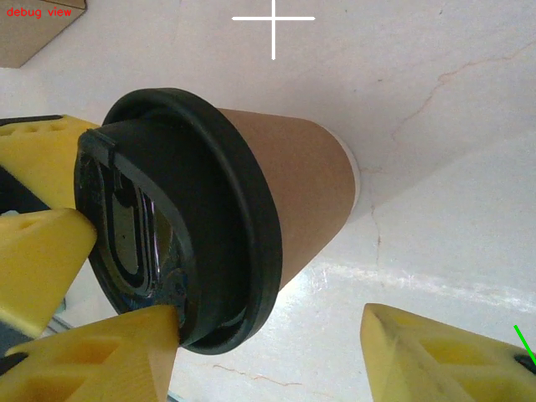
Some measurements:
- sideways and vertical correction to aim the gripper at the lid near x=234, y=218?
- 0.4 in to the left and 1.2 in up.
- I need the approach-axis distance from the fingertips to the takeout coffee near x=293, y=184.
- 0.9 in.
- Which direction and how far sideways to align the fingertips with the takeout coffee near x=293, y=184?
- 0.3 in to the right.
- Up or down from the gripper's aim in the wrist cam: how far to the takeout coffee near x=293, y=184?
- 1.2 in up.
